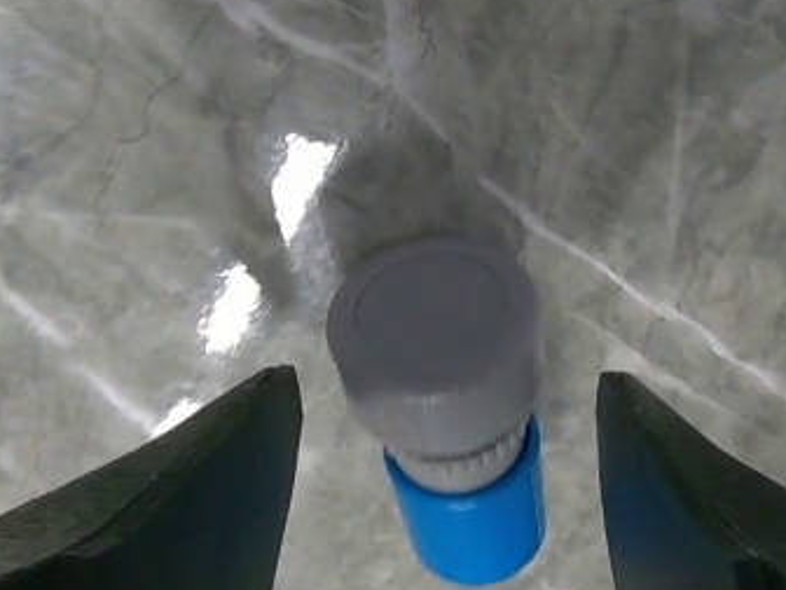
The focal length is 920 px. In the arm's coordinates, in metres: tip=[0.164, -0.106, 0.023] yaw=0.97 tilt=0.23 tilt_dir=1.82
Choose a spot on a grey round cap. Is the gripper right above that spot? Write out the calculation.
Grey round cap: at (429, 319)
Where the gripper would land: (443, 393)
Gap right in the image ~ -0.002 m
Gap up in the image ~ 0.018 m
Image right, in the arm's axes = (cos(yaw), sin(yaw)) = (cos(0.97), sin(0.97)) = (0.565, 0.825)
Image up, in the arm's axes = (-sin(yaw), cos(yaw)) = (-0.825, 0.565)
Move = gap right * image right + gap up * image up = -0.002 * (0.565, 0.825) + 0.018 * (-0.825, 0.565) = (-0.016, 0.009) m
New position = tip + move = (0.164, -0.106) + (-0.016, 0.009) = (0.148, -0.097) m
Distance to move = sqrt((-0.016)**2 + 0.009**2) = 0.018 m
Lined up (within 0.02 m)? 0.018 < 0.02, so yes
